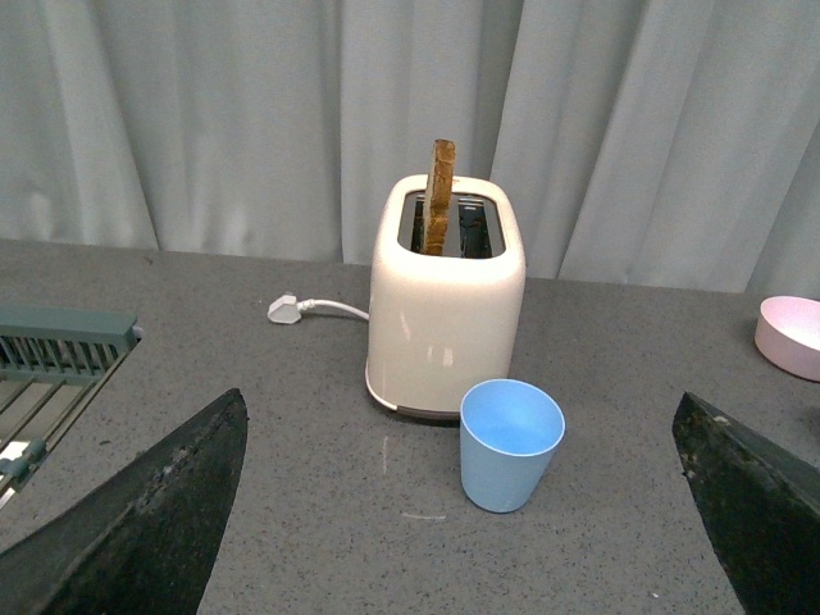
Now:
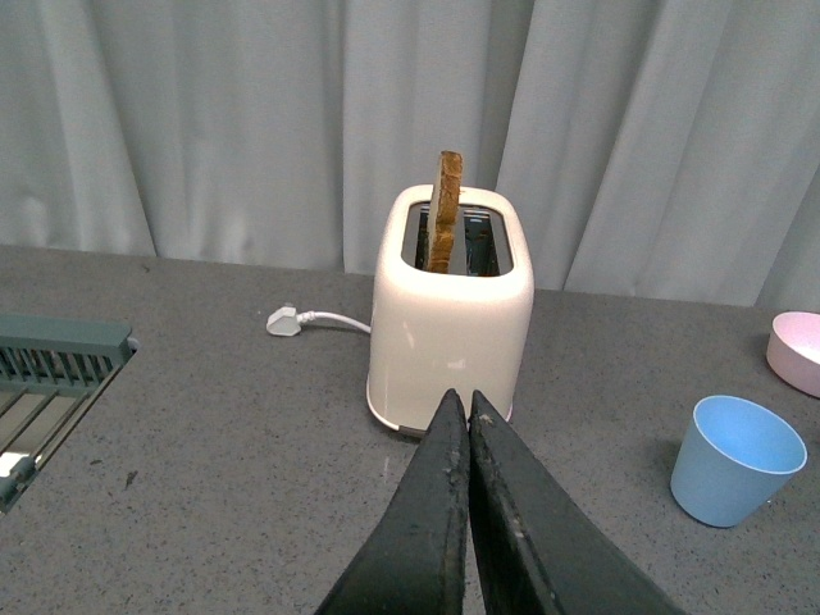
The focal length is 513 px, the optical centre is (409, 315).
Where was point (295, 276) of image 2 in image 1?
[295, 267]
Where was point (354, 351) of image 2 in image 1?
[353, 338]
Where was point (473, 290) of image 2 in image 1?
[466, 272]
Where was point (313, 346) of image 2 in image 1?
[313, 333]
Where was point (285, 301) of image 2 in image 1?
[285, 291]
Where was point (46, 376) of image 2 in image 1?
[54, 365]
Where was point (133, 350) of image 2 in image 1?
[138, 338]
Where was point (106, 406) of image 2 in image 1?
[114, 391]
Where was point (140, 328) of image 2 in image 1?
[144, 317]
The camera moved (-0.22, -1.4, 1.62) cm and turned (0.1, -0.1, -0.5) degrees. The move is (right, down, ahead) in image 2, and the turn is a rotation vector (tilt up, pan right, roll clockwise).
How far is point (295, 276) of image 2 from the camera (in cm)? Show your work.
In image 1: (295, 267)
Lens distortion: small
Without the rotation = (295, 267) rotated by (-0.1, 0.1, 0.5) degrees = (296, 267)
Disparity in y = 267 − 276 = -9 px, too small to triangulate
Depth ≈ 69.7 cm
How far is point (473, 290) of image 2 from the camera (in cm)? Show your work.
In image 1: (466, 272)
Lens distortion: small
Without the rotation = (466, 272) rotated by (-0.1, 0.1, 0.5) degrees = (467, 273)
Disparity in y = 273 − 290 = -17 px
Pixels from centre = 273 − 315 = -42 px
Depth = (focal length × move down − pixels from centre × move ahead) ÷ disparity = (513 × (-1.4) − (-42) × 1.62) ÷ (-17) = (-718.2 − (-68.04)) ÷ (-17) = -650.16 ÷ (-17) = 38.2 cm
